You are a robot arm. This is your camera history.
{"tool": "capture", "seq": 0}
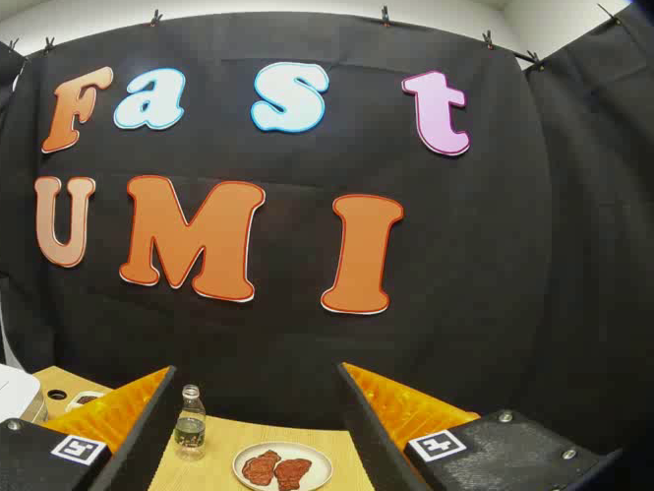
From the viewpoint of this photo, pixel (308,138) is 0.71 m away.
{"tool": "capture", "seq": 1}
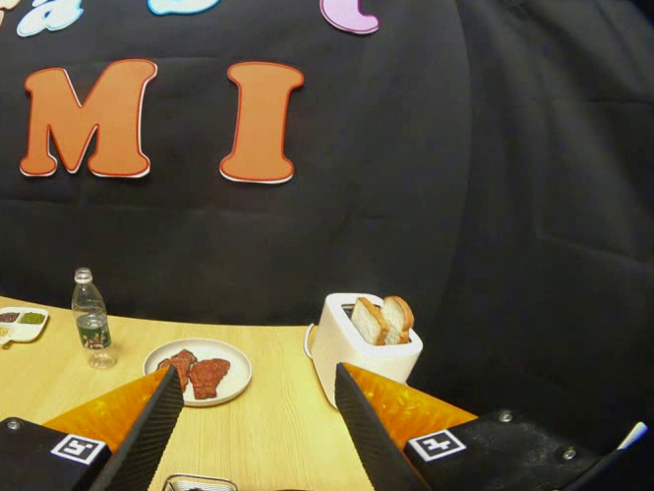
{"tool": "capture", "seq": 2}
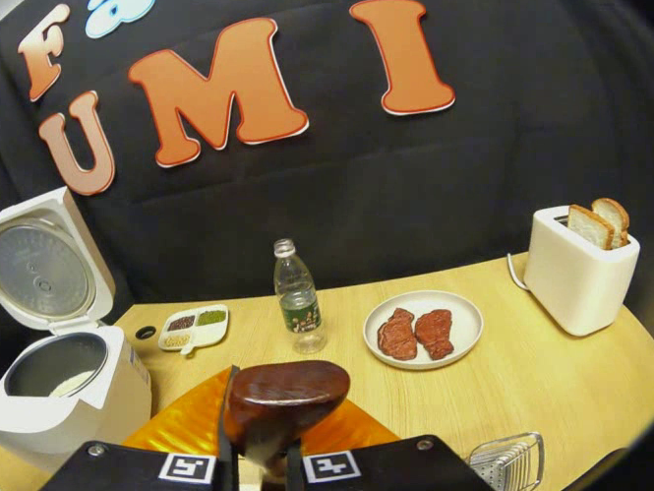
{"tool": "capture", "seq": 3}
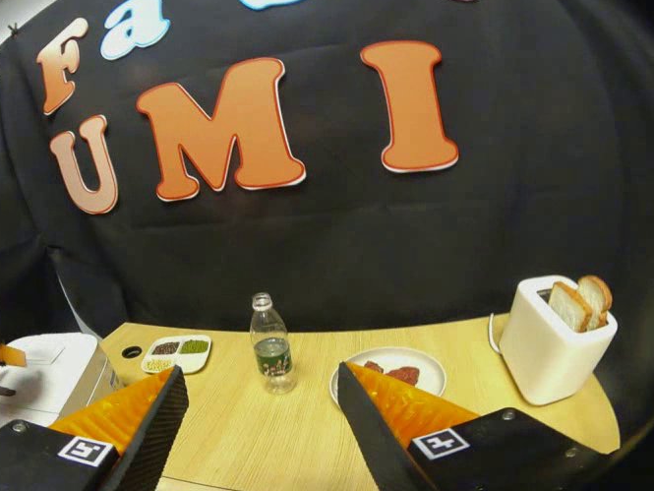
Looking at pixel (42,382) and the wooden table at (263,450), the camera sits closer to pixel (42,382).
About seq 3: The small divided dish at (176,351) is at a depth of 0.64 m.
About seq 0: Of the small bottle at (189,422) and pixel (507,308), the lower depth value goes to the small bottle at (189,422).
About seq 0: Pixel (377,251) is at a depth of 0.73 m.
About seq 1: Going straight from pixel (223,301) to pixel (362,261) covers 0.36 m.
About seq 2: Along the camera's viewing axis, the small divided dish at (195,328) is 0.63 m out.
